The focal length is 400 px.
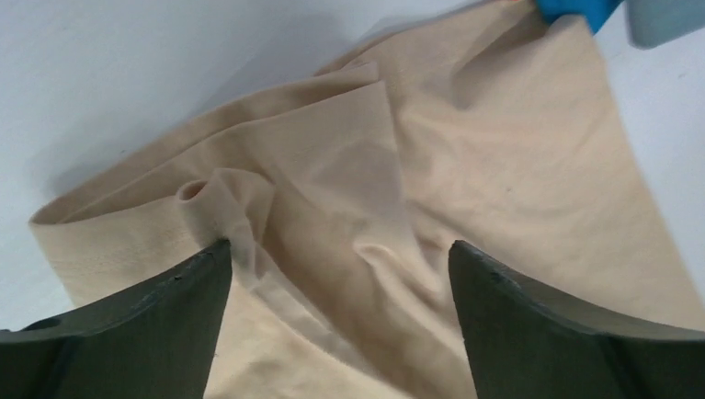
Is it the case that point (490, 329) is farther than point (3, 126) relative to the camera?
No

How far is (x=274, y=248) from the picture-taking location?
176mm

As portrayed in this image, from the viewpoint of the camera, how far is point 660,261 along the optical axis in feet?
0.911

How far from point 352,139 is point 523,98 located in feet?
0.346

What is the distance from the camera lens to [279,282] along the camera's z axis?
0.497 ft

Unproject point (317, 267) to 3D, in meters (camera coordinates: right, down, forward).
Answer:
(-0.016, 0.032, 0.184)

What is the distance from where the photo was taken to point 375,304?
196 mm

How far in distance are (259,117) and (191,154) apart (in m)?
0.034

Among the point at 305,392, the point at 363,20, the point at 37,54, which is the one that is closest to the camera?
the point at 37,54

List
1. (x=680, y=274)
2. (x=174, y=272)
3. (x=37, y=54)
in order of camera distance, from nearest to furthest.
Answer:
(x=174, y=272) → (x=37, y=54) → (x=680, y=274)

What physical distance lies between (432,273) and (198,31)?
15.1 centimetres

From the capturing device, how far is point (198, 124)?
170 millimetres

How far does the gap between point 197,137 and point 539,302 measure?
5.69 inches

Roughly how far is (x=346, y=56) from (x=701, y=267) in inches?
11.96

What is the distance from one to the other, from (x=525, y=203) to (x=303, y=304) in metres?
0.149

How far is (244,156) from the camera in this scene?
0.531 feet

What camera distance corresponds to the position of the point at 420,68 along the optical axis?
19.5cm

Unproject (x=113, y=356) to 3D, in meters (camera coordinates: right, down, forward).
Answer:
(-0.045, 0.029, 0.072)

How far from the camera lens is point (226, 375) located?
191 millimetres

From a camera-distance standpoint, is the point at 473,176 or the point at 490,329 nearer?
the point at 490,329

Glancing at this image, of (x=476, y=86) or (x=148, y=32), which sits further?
(x=476, y=86)

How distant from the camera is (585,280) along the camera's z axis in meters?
0.259

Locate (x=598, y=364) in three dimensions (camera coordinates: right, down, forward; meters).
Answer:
(0.039, 0.026, 0.063)
